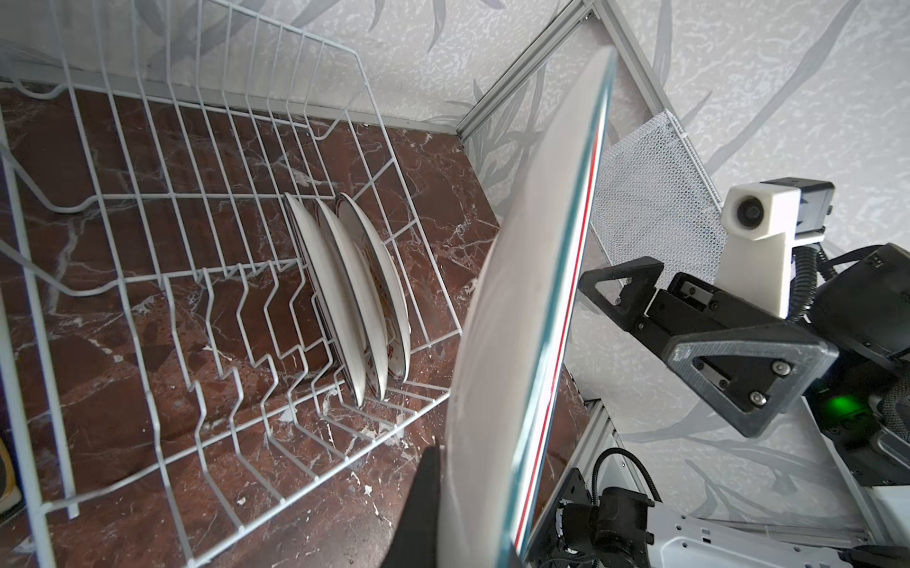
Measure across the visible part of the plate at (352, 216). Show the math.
Physical size ≈ 15.5 cm
Edges: (352, 199), (408, 369)
Size in pixels = sqrt((408 - 352)^2 + (369 - 199)^2) = 179 px
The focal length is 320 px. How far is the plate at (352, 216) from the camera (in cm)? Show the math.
Distance = focal length * physical size / size in pixels = 320 * 15.5 / 179 = 27.7 cm
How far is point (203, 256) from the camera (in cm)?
34.1
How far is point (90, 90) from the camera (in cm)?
32.8
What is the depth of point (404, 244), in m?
0.544
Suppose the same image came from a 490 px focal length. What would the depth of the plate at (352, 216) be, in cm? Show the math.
Distance = focal length * physical size / size in pixels = 490 * 15.5 / 179 = 42.4 cm
